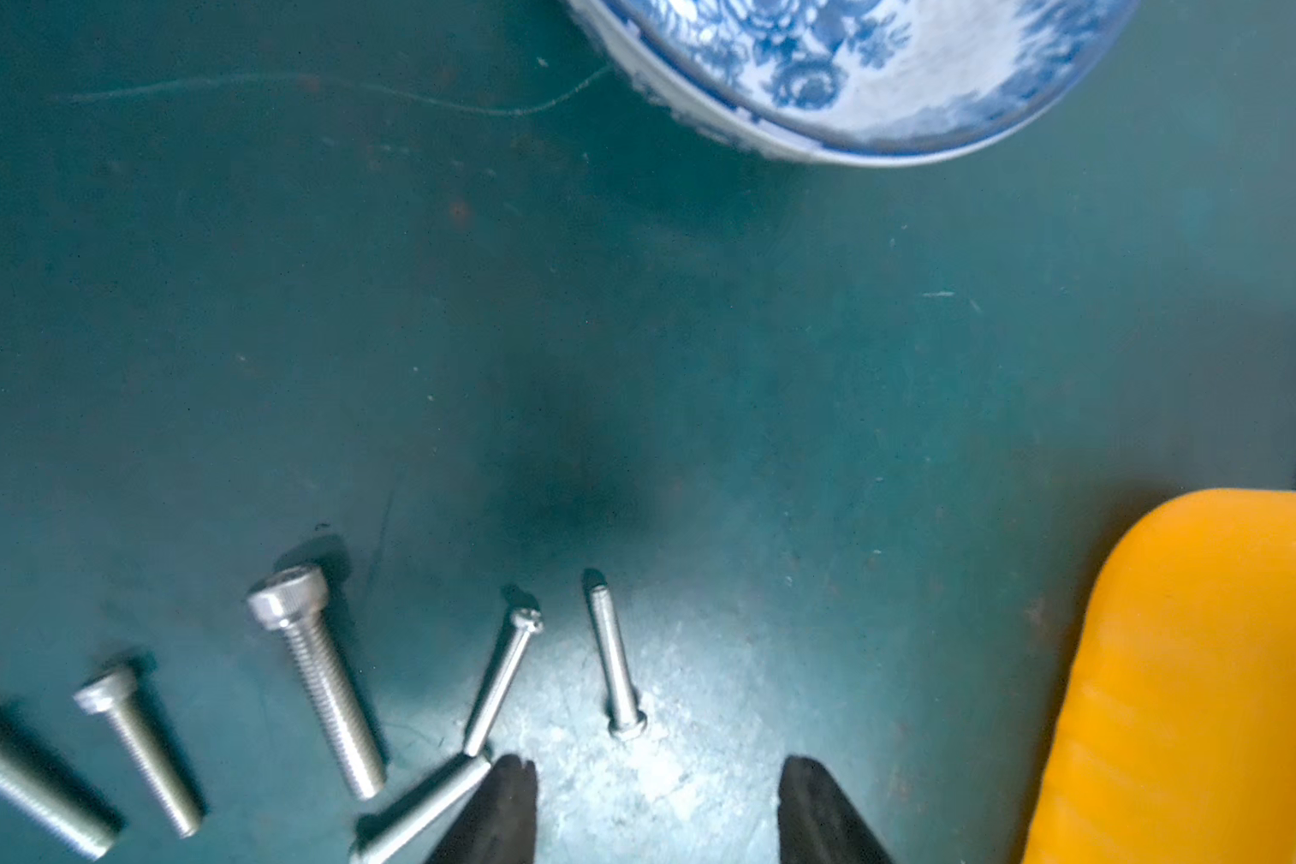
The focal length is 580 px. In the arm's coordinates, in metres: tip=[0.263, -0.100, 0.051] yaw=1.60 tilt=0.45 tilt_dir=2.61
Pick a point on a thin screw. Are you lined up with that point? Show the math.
Thin screw: pixel (106, 699)
Spot straight below the gripper: (617, 679)
Offset right in the picture ≈ -0.098 m
Offset up in the picture ≈ 0.009 m (measured parallel to the ground, though from here the point appears below the landing spot)
Picture right, in the arm's axes = (cos(yaw), sin(yaw)) = (cos(1.60), sin(1.60)) = (-0.029, 1.000)
Picture up, in the arm's axes = (-sin(yaw), cos(yaw)) = (-1.000, -0.029)
Move = offset right × picture right + offset up × picture up = -0.098 × (-0.029, 1.000) + 0.009 × (-1.000, -0.029) = (-0.006, -0.098) m
Goal = tip + move = (0.263, -0.100) + (-0.006, -0.098) = (0.257, -0.198) m
Distance to move = √((-0.006)² + (-0.098)²) = 0.098 m
Lined up (within 0.02 m)? 0.098 ≥ 0.02, so no
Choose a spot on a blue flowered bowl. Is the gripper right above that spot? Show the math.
Blue flowered bowl: pixel (853, 67)
Spot straight below the gripper: (617, 679)
Offset right in the picture ≈ 0.049 m
Offset up in the picture ≈ 0.126 m
Picture right, in the arm's axes = (cos(yaw), sin(yaw)) = (cos(1.60), sin(1.60)) = (-0.029, 1.000)
Picture up, in the arm's axes = (-sin(yaw), cos(yaw)) = (-1.000, -0.029)
Move = offset right × picture right + offset up × picture up = 0.049 × (-0.029, 1.000) + 0.126 × (-1.000, -0.029) = (-0.127, 0.045) m
Goal = tip + move = (0.263, -0.100) + (-0.127, 0.045) = (0.136, -0.055) m
Distance to move = √((-0.127)² + 0.045²) = 0.135 m
Lined up (within 0.02 m)? 0.135 ≥ 0.02, so no
